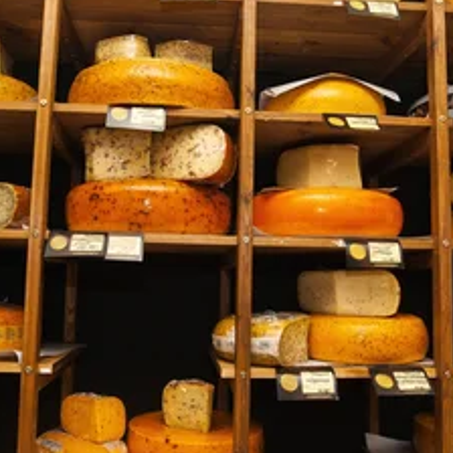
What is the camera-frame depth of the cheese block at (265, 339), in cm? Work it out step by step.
Edge pixels: (211, 339), (307, 339)
Real size across the line of sight ~ 26.2 cm
Size in the image = 307 - 211 = 96 px
Focal length ~ 610 px
Depth = focal length * real size / size in the image = 610 * 26.2 / 96 = 166.5 cm
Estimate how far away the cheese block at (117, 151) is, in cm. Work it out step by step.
Edge pixels: (83, 154), (151, 154)
Real size across the line of sight ~ 19.5 cm
Size in the image = 151 - 83 = 68 px
Depth = focal length * real size / size in the image = 610 * 19.5 / 68 = 174.9 cm
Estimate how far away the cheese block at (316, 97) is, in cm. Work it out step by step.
Edge pixels: (262, 94), (384, 97)
Real size across the line of sight ~ 35.9 cm
Size in the image = sqrt((384 - 262)**2 + (97 - 94)**2) = 122 px
Depth = focal length * real size / size in the image = 610 * 35.9 / 122 = 179.5 cm
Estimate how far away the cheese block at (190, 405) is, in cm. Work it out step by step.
Edge pixels: (187, 379), (187, 430)
Real size across the line of sight ~ 14.4 cm
Size in the image = 430 - 379 = 51 px
Depth = focal length * real size / size in the image = 610 * 14.4 / 51 = 172.2 cm
